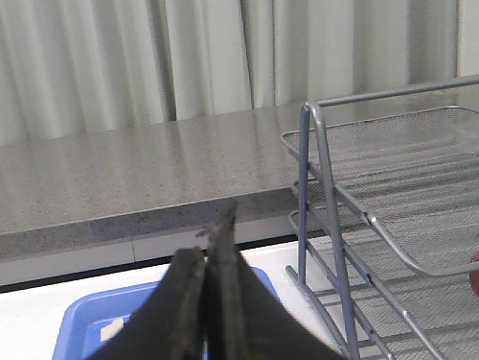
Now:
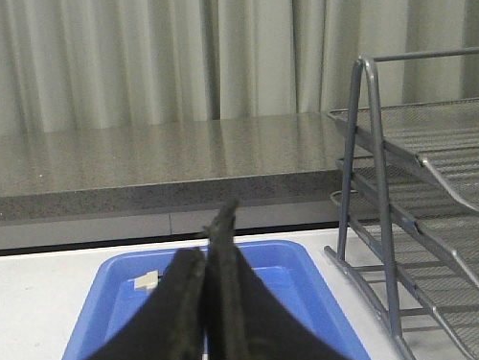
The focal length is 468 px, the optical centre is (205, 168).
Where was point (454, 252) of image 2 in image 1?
[404, 313]
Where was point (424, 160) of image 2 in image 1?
[373, 219]
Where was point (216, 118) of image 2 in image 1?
[173, 119]
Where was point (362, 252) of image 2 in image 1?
[322, 271]
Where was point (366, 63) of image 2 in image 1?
[312, 110]
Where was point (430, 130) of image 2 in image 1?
[379, 146]
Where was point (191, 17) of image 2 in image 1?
[138, 19]
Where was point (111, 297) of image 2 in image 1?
[79, 346]
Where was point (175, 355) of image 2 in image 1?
on the gripper
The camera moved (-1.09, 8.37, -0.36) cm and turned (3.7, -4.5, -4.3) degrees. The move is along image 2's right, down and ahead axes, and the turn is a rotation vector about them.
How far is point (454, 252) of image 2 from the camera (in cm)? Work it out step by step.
Same point in image 1: (404, 313)
Lens distortion: small
Without the rotation = (404, 313) rotated by (-3.7, 4.5, 4.3) degrees = (441, 370)
Shift in y = 370 − 252 = 118 px
Pixels from centre = 370 − 168 = 202 px
Depth = (focal length × move down − pixels from centre × move ahead) ÷ shift = (468 × 8.37 − 202 × (-0.36)) ÷ 118 = (3917.16 − (-72.72)) ÷ 118 = 3989.88 ÷ 118 = 33.8 cm
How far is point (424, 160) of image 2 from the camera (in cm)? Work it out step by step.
Same point in image 1: (373, 219)
Lens distortion: small
Without the rotation = (373, 219) rotated by (-3.7, 4.5, 4.3) degrees = (412, 266)
Shift in y = 266 − 160 = 106 px
Pixels from centre = 266 − 168 = 98 px
Depth = (focal length × move down − pixels from centre × move ahead) ÷ shift = (468 × 8.37 − 98 × (-0.36)) ÷ 106 = (3917.16 − (-35.28)) ÷ 106 = 3952.44 ÷ 106 = 37.3 cm
